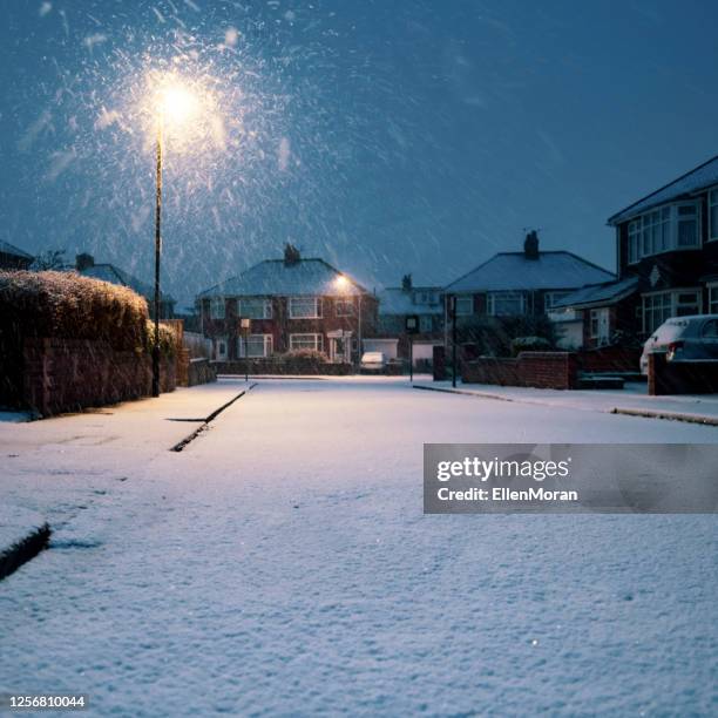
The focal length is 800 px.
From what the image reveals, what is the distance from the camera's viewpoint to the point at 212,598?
4.09 meters

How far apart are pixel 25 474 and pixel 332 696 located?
5.79m

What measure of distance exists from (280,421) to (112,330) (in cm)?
607

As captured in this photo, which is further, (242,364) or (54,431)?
(242,364)

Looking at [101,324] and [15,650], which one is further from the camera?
[101,324]

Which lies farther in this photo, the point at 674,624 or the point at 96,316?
the point at 96,316

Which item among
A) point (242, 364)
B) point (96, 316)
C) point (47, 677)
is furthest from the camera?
point (242, 364)

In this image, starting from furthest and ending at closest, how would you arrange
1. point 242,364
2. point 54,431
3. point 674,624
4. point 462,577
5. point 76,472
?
point 242,364
point 54,431
point 76,472
point 462,577
point 674,624

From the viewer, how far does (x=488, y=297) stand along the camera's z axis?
6309 cm

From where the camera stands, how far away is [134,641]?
3.46 metres

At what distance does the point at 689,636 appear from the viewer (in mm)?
3539

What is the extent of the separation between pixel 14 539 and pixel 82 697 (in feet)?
6.90

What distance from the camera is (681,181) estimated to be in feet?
114

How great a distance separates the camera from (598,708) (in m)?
2.84

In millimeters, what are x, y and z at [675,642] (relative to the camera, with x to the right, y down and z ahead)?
(1368, 1226, 3469)

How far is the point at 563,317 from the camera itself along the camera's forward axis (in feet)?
206

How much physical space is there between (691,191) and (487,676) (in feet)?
103

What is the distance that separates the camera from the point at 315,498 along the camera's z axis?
23.0 ft

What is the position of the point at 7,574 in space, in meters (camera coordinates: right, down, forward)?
(-1.96, 1.20, 4.47)

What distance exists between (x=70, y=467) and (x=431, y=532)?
4.40 meters

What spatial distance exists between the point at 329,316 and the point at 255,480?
200 ft

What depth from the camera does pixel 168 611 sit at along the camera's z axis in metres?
3.87

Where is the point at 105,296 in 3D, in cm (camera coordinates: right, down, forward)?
(-567, -140, 1788)
